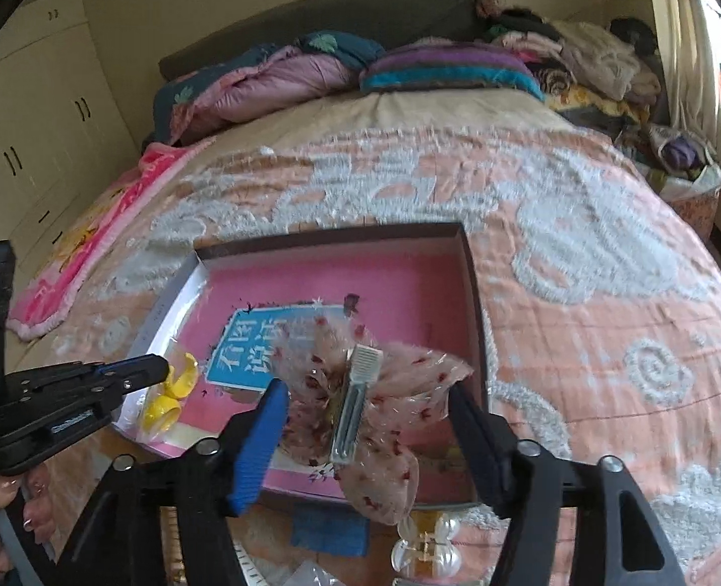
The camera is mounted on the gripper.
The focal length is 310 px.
sheer bow hair clip pixel: (366, 406)
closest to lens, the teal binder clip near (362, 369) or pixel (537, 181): Not in frame
